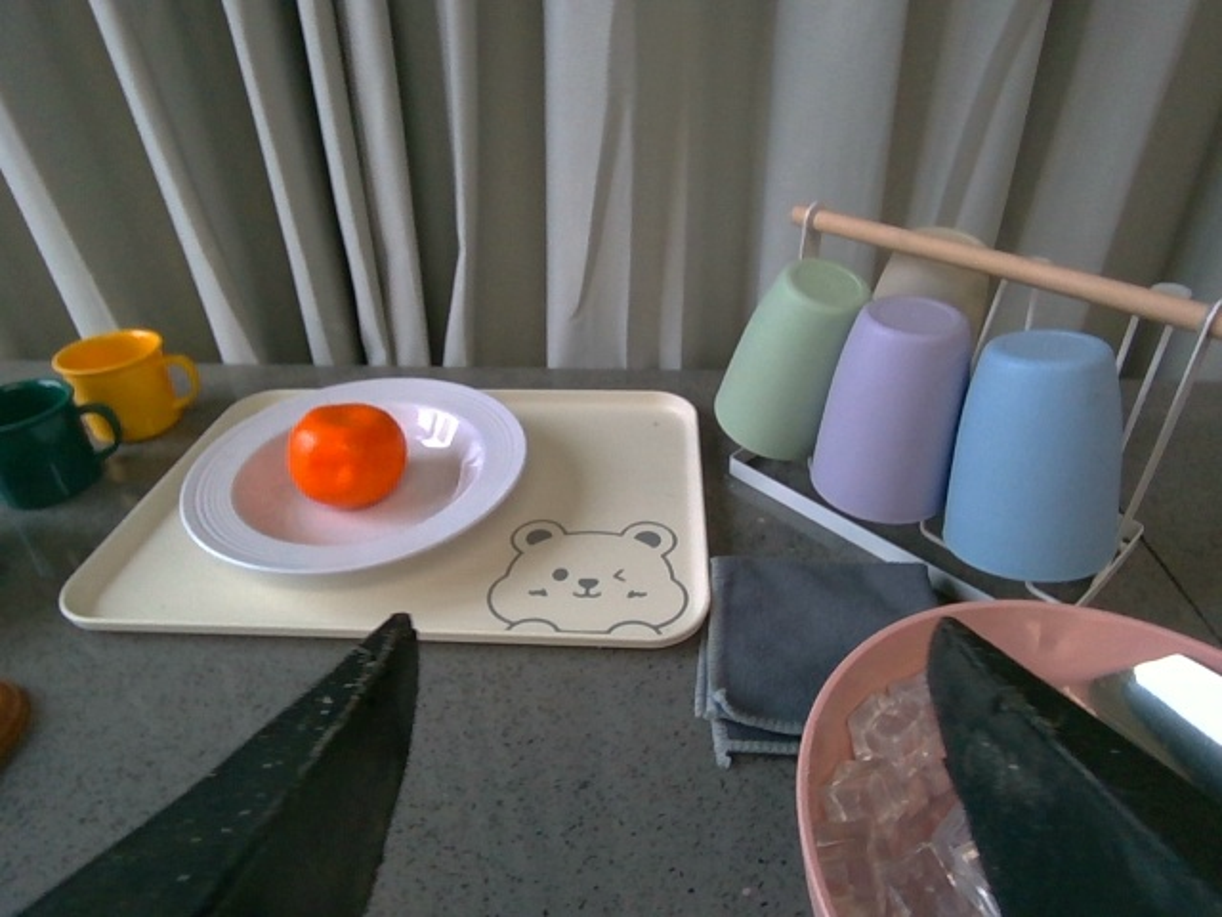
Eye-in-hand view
Q: I'd like to know the width of the orange located at (346, 447).
a: 7.5 centimetres
b: 3.8 centimetres
A: a: 7.5 centimetres
